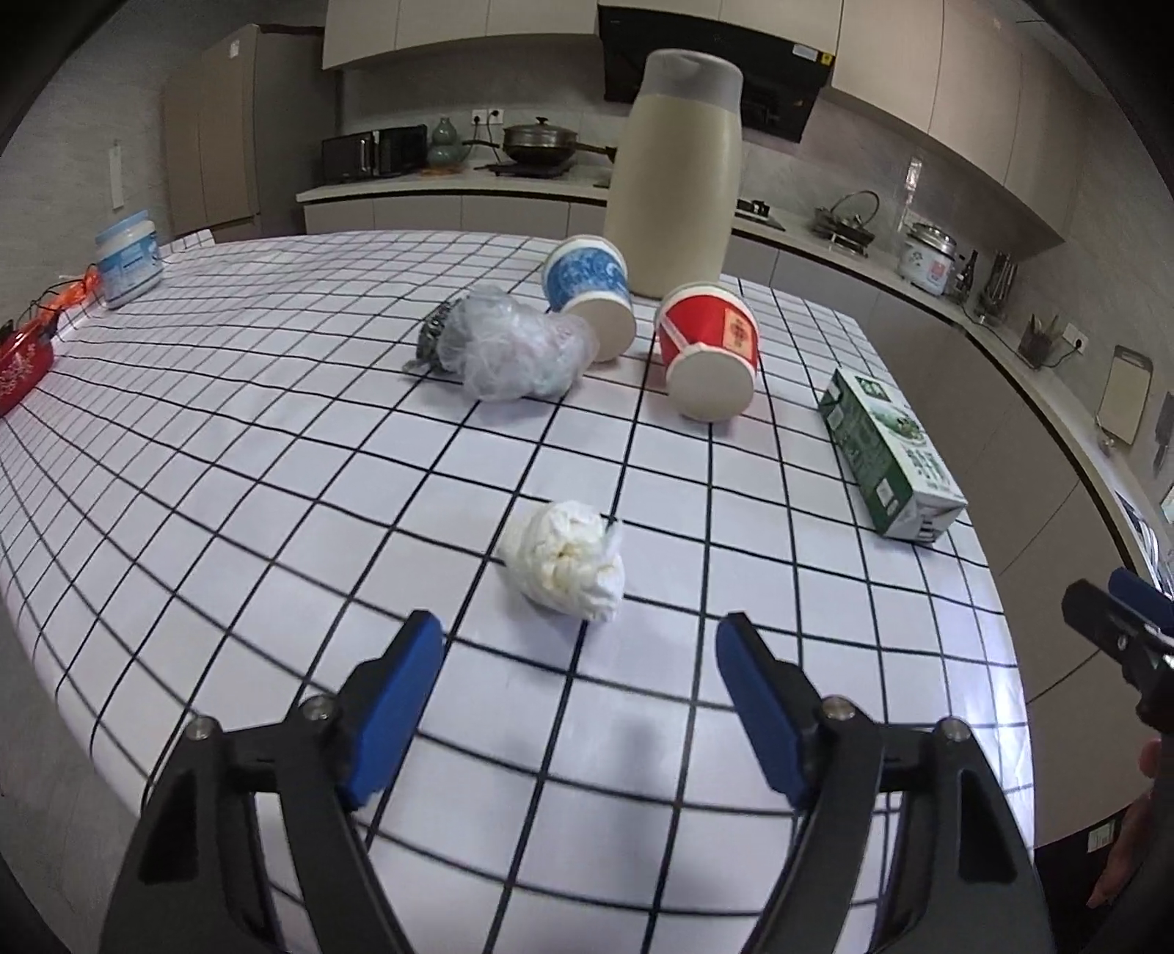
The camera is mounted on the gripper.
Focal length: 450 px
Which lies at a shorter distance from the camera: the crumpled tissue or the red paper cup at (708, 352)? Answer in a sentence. Comparing how far the crumpled tissue and the red paper cup at (708, 352) are from the camera, the nearer is the crumpled tissue.
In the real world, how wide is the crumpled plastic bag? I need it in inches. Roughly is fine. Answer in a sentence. For the crumpled plastic bag, the width is 2in.
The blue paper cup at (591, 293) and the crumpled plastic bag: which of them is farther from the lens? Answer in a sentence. Depth comparison of the blue paper cup at (591, 293) and the crumpled plastic bag: the farther is the blue paper cup.
